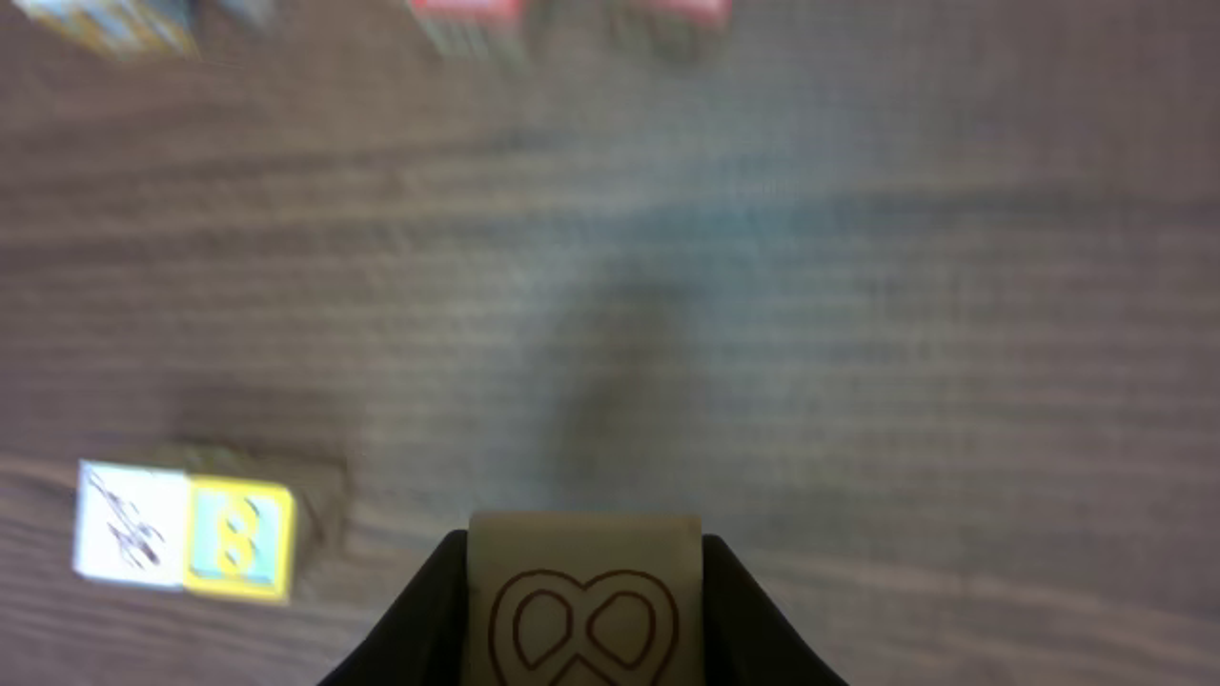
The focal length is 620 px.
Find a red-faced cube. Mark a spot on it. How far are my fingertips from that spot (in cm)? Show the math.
Where the fingertips would meet: pixel (603, 567), depth ~ 9.5 cm
Red-faced cube: pixel (668, 27), depth ~ 18.5 cm
Ahead = object depth - fingertip depth = 18.5 - 9.5 = 9.0 cm
Right of the fingertips ~ 1.9 cm
Down from the fingertips ~ -12.9 cm
Straight-line distance = sqrt(ahead**2 + right**2 + down**2) = sqrt(9.0**2 + 1.9**2 + (-12.9)**2) = 15.8 cm
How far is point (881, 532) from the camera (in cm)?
18.3
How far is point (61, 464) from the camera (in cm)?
19.7
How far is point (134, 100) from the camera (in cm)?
19.4
